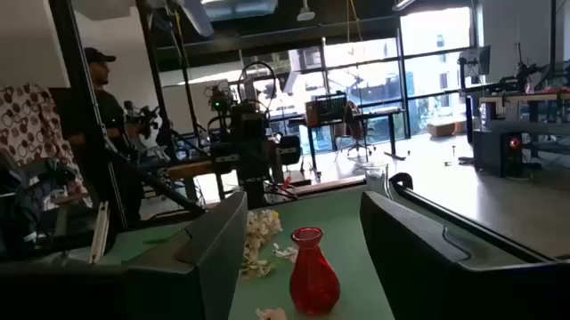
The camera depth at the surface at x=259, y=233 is 0.61 metres.
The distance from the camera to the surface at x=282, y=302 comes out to 0.41 metres.
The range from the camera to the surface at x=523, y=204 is 2.61 metres.
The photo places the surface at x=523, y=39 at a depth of 3.80 metres.
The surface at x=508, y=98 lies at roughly 3.38 metres from the camera.
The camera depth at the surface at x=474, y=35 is 4.45 metres.
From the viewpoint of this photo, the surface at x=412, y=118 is 4.71 metres away.
